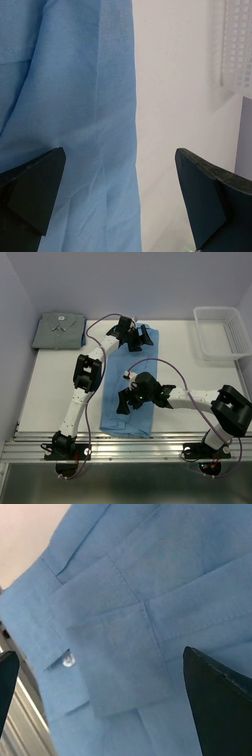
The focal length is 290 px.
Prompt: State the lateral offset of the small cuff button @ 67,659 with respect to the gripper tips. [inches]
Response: 1.1 inches to the left, approximately.

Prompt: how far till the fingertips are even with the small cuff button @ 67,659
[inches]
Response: That'd be 1.5 inches.

